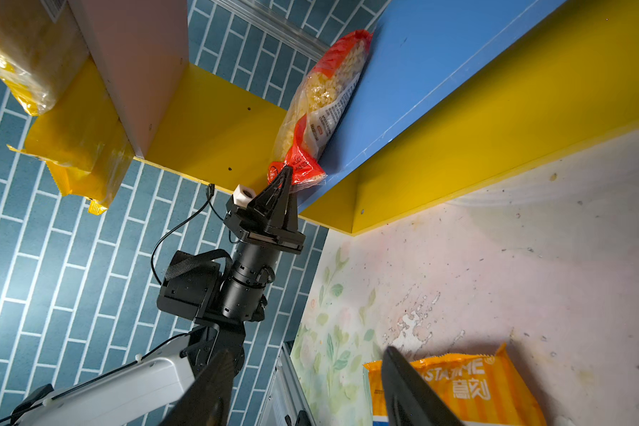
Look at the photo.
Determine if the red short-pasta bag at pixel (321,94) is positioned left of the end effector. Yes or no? No
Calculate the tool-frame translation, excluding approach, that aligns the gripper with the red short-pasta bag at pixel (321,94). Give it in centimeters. 2.8 cm to the right, 8.4 cm up
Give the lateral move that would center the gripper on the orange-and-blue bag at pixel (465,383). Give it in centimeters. 13.9 cm to the right
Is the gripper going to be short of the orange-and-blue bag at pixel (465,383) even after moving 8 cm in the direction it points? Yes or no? No
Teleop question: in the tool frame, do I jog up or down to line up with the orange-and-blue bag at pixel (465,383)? Down
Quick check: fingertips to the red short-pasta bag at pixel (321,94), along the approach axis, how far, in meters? 0.282 m
